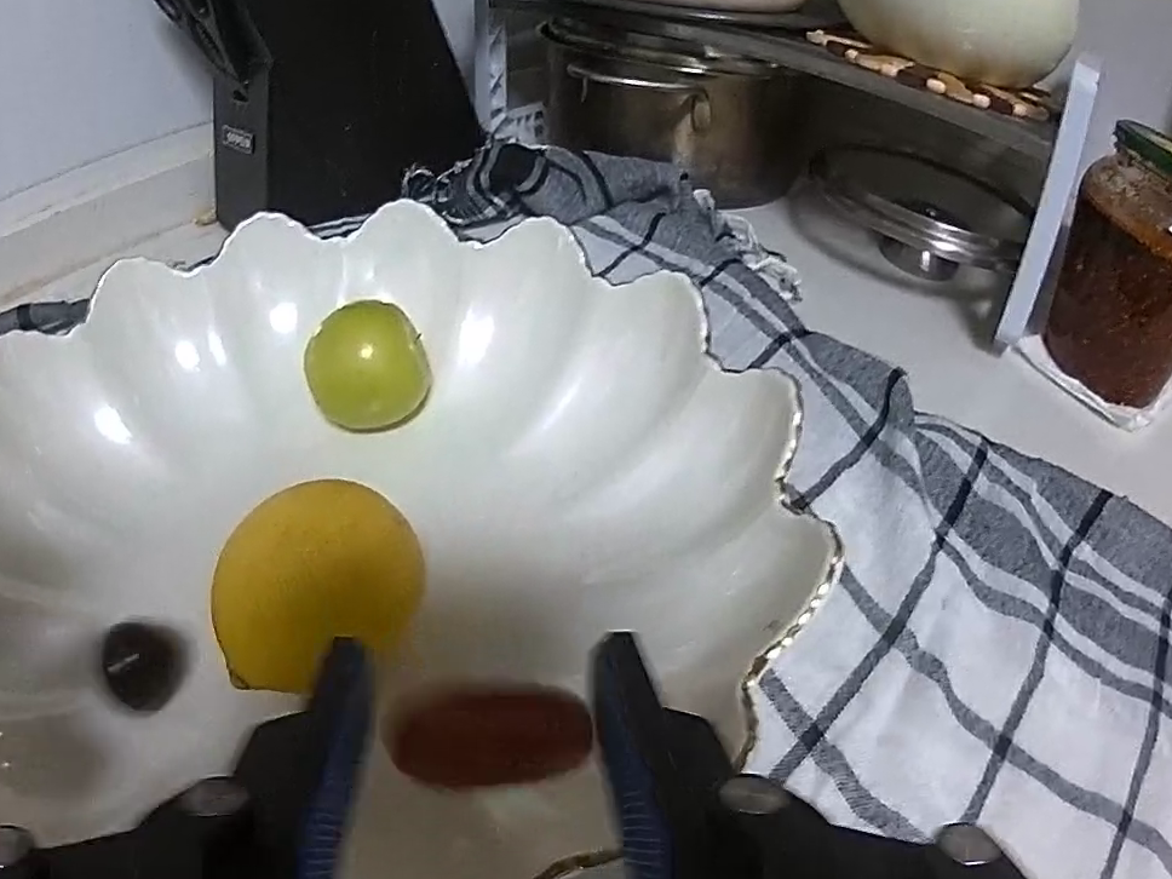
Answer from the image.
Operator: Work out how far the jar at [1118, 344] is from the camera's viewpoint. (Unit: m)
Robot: 0.288 metres.
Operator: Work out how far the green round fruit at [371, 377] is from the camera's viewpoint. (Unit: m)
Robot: 0.266 metres.
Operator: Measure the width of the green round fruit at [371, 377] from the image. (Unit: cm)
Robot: 4.6 centimetres.
